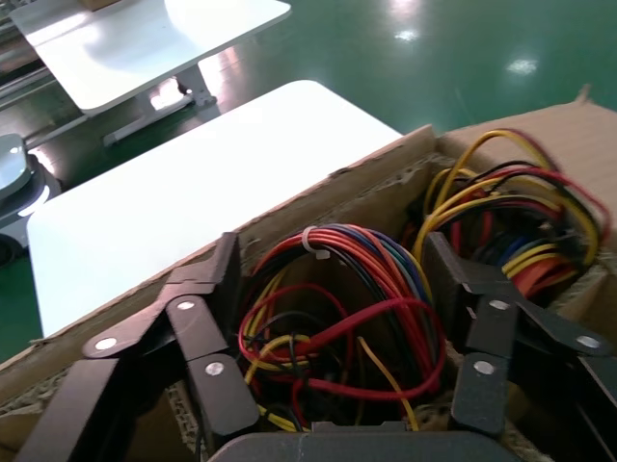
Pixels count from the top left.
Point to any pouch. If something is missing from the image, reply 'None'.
None
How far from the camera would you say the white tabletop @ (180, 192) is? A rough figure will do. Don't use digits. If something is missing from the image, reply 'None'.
six hundred eighty-seven millimetres
